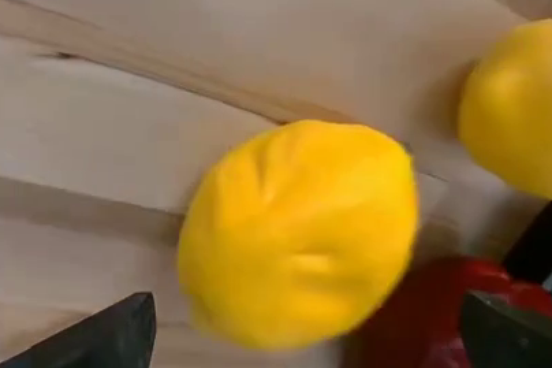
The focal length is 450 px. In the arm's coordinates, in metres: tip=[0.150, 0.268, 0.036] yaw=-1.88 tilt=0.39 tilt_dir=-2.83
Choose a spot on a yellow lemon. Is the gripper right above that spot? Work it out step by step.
Yellow lemon: pixel (299, 234)
Going straight down, the gripper lands at: (315, 305)
Error right in the picture ≈ -0.004 m
Error up in the picture ≈ 0.022 m
Picture right, in the arm's axes = (cos(yaw), sin(yaw)) = (cos(-1.88), sin(-1.88)) = (-0.304, -0.953)
Picture up, in the arm's axes = (-sin(yaw), cos(yaw)) = (0.953, -0.304)
Move = error right × picture right + error up × picture up = -0.004 × (-0.304, -0.953) + 0.022 × (0.953, -0.304) = (0.022, -0.003) m
New position = tip + move = (0.150, 0.268) + (0.022, -0.003) = (0.172, 0.265) m
Length of the move = √(0.022² + (-0.003)²) = 0.022 m
Lined up (within 0.02 m)? 0.022 ≥ 0.02, so no
